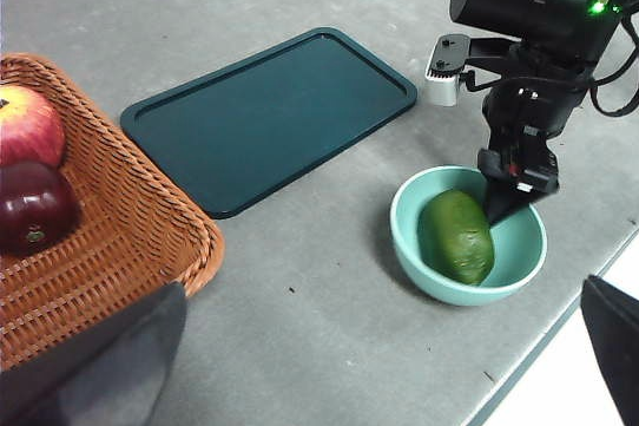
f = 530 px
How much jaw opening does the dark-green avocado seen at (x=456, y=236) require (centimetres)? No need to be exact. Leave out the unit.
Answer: 5
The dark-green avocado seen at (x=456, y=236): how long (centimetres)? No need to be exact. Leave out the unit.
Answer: 8
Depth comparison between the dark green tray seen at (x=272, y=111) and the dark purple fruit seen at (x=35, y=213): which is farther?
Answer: dark green tray
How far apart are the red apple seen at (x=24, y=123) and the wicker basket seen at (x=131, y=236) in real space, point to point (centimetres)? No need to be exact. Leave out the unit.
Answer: 11
